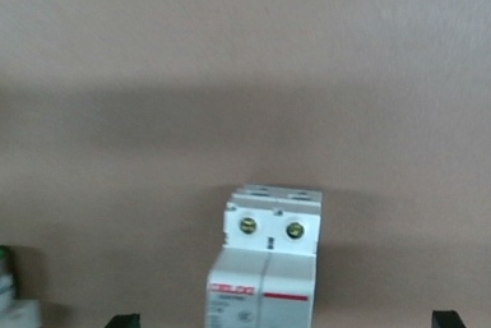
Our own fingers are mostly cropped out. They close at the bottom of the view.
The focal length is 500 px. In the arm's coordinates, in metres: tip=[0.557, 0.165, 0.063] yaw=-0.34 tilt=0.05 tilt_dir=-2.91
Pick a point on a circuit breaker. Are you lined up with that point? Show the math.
Circuit breaker: at (263, 294)
Spot straight below the gripper: (288, 314)
Offset right in the picture ~ -0.009 m
Offset up in the picture ~ 0.007 m
Picture right, in the arm's axes = (cos(yaw), sin(yaw)) = (cos(-0.34), sin(-0.34)) = (0.943, -0.333)
Picture up, in the arm's axes = (-sin(yaw), cos(yaw)) = (0.333, 0.943)
Move = offset right * picture right + offset up * picture up = -0.009 * (0.943, -0.333) + 0.007 * (0.333, 0.943) = (-0.006, 0.010) m
Goal = tip + move = (0.557, 0.165) + (-0.006, 0.010) = (0.551, 0.175) m
Distance to move = sqrt((-0.006)**2 + 0.010**2) = 0.012 m
Lined up (within 0.02 m)? 0.012 < 0.02, so yes
